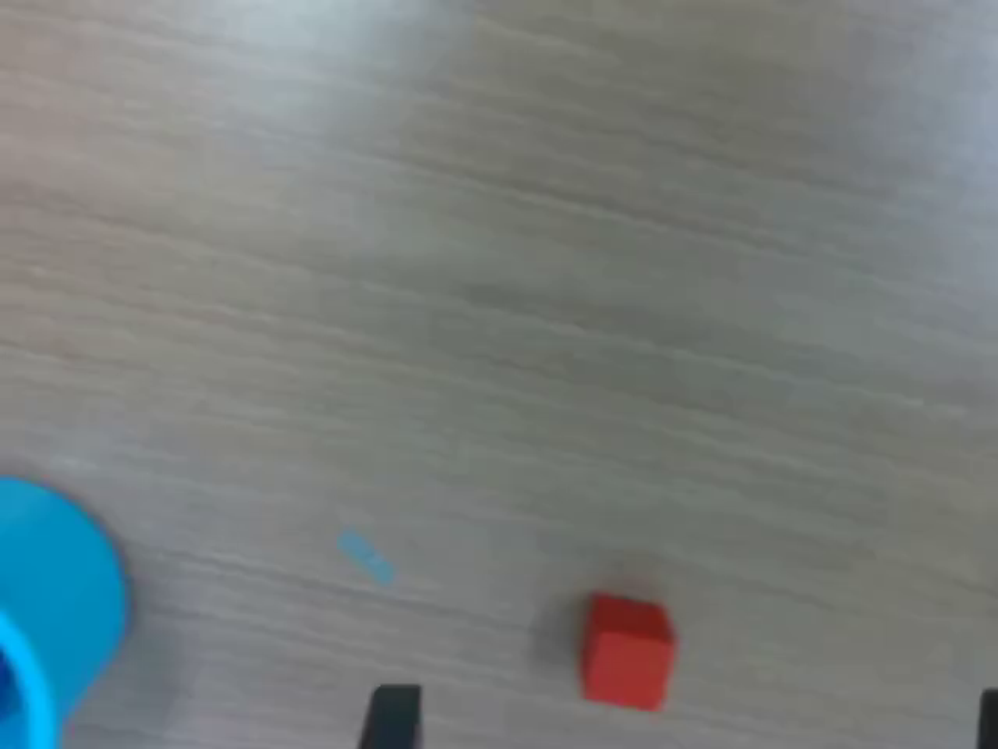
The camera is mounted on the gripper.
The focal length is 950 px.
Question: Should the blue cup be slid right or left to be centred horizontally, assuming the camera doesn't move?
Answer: right

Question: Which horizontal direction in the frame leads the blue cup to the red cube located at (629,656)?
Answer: right

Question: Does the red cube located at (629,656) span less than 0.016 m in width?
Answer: no

